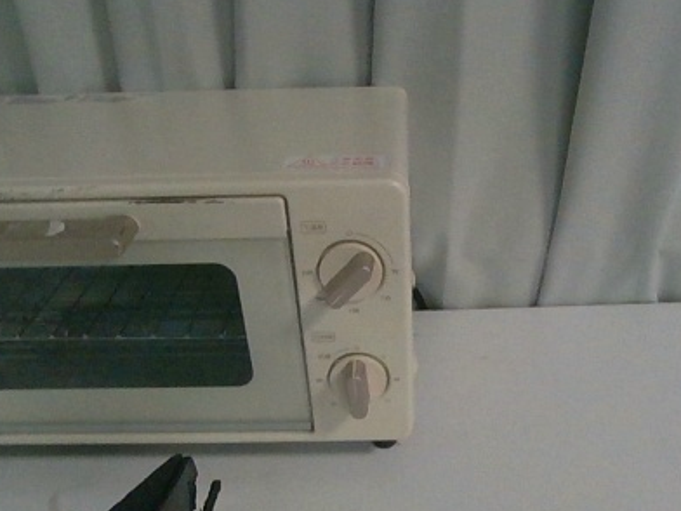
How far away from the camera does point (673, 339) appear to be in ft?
1.816

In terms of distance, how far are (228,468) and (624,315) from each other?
36.4 cm

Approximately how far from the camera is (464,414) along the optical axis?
0.484 metres

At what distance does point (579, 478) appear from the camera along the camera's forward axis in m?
0.423

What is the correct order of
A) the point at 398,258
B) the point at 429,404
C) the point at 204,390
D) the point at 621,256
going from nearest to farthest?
the point at 398,258
the point at 204,390
the point at 429,404
the point at 621,256

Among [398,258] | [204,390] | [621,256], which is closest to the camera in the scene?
[398,258]

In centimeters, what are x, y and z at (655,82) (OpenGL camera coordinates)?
(22.3, 12.2, -48.2)

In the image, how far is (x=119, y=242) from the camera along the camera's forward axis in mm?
357

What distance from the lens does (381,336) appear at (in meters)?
0.393

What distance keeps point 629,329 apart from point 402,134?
290 millimetres

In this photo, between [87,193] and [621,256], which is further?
[621,256]

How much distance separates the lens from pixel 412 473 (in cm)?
43.5

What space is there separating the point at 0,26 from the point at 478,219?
388mm

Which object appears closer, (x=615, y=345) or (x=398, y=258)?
(x=398, y=258)

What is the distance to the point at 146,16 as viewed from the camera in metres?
0.515

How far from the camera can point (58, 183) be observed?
14.96 inches

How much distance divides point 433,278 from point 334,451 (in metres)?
0.195

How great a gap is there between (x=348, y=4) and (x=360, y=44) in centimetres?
2.9

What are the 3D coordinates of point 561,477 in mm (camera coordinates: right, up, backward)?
(142, -142, -426)

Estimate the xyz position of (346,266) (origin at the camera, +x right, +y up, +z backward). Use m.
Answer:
(0.004, -0.007, -0.372)

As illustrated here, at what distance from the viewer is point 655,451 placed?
0.442 m

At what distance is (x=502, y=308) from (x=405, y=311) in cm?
24.9

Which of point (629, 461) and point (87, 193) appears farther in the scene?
point (629, 461)
